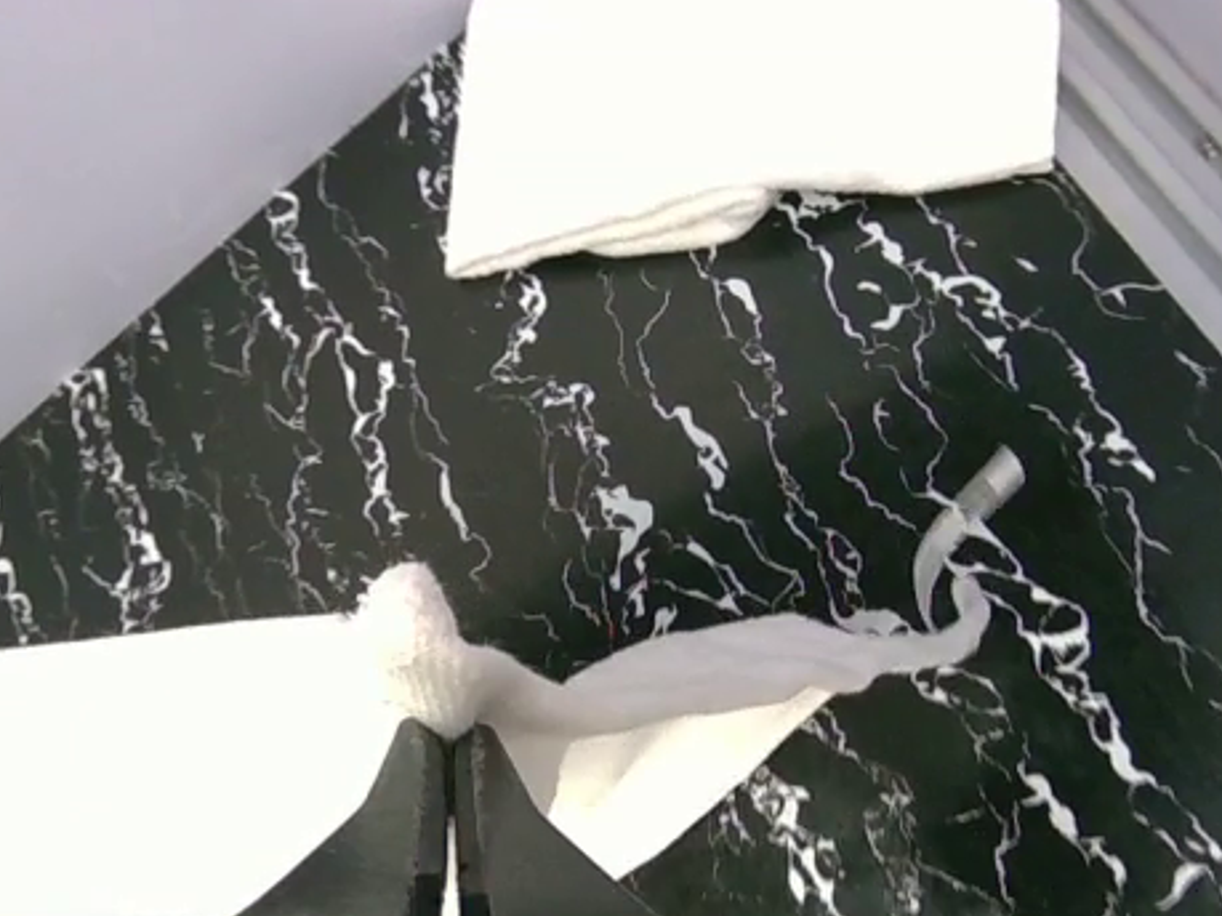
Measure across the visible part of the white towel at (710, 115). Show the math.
Real size ≈ 32.8 cm
Edge pixels: (461, 115), (1055, 115)
Apparent size = 1055 − 461 = 594 px
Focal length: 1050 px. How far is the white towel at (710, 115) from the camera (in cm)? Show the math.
Depth = focal length × real size ÷ apparent size = 1050 × 32.8 ÷ 594 = 58.0 cm
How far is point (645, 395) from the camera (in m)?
0.57
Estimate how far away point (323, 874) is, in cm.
9.0
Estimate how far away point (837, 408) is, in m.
0.51
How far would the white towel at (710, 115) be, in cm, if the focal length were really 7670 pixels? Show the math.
Depth = focal length × real size ÷ apparent size = 7670 × 32.8 ÷ 594 = 423.5 cm
